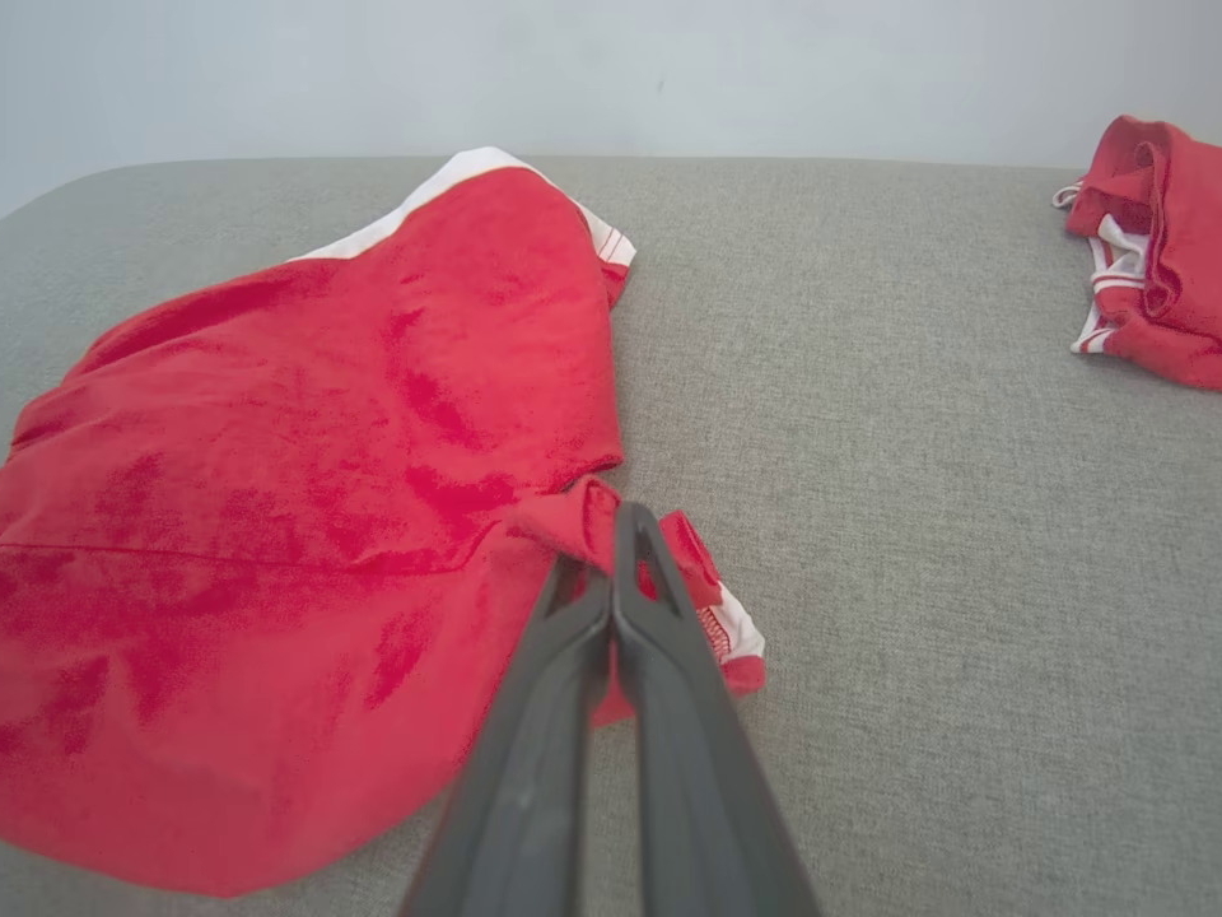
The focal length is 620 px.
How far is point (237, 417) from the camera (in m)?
0.23
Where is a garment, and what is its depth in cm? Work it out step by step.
Position in the image: (304, 510)
Edges: (42, 853), (547, 179)
Size in pixels = sqrt((547 - 42)**2 + (853 - 179)**2) = 842 px
Real size ~ 28.8 cm
Depth = focal length * real size / size in pixels = 620 * 28.8 / 842 = 21.2 cm
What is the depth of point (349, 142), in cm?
62.8
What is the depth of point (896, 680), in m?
0.18
